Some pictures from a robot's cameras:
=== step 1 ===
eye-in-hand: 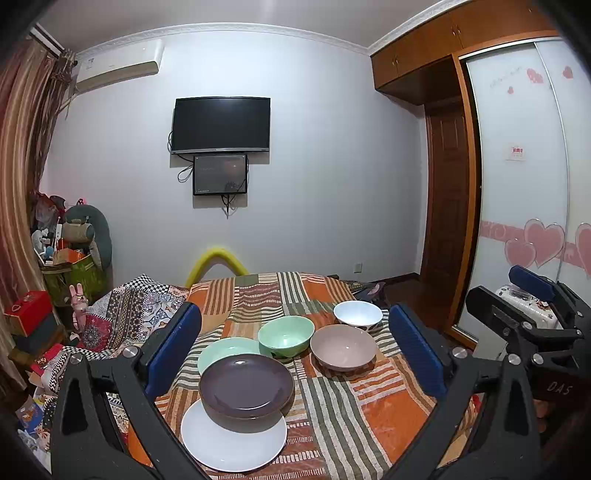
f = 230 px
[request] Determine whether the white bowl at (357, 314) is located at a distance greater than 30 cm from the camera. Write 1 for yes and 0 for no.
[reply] 1
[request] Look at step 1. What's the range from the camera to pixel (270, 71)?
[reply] Pixel (270, 71) sits about 150 cm away.
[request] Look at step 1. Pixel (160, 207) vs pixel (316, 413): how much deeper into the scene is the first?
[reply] Approximately 113 cm.
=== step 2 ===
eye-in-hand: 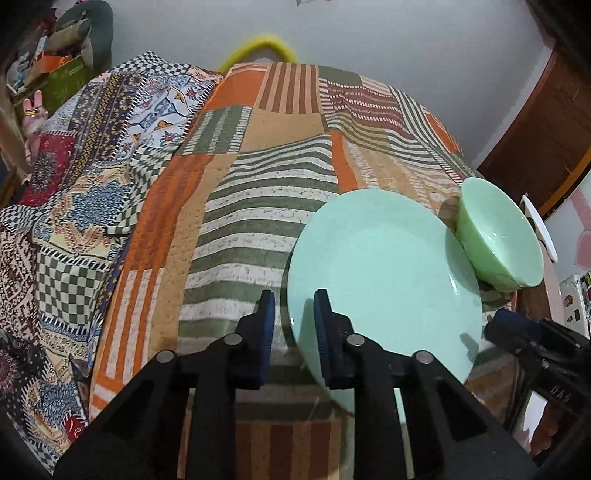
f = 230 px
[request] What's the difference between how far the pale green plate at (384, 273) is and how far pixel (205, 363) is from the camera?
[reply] Around 10 cm, I think.
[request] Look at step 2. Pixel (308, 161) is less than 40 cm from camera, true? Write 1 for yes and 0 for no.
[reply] 1
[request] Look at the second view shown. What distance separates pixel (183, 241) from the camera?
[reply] The depth is 18 cm.
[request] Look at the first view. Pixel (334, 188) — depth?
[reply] Roughly 188 cm.
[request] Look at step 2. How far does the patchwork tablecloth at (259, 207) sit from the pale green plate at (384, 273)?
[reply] About 11 cm apart.
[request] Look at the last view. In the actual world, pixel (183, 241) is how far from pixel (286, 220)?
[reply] Around 10 cm.
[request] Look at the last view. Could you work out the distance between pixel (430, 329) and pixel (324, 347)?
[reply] Straight line: 12 cm.
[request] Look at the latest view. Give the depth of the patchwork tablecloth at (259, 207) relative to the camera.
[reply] I'd say 17 cm.
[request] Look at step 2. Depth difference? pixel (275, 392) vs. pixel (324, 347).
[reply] Looks like 3 cm.
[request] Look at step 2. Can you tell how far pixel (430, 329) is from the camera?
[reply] 15 cm from the camera.
